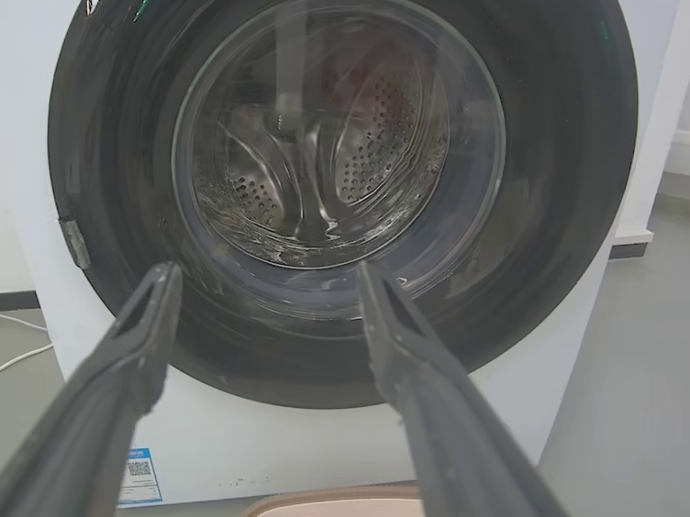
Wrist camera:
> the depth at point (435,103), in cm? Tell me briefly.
About 44.3cm.
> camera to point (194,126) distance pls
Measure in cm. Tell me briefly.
Roughly 38.9cm.
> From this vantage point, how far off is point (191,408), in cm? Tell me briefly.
Looks like 51.6cm.
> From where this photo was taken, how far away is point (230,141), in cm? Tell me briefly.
Somewhere near 42.2cm.
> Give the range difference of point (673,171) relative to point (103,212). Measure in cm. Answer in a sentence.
The gap is 129.8cm.
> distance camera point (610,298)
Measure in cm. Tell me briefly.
About 114.5cm from the camera.
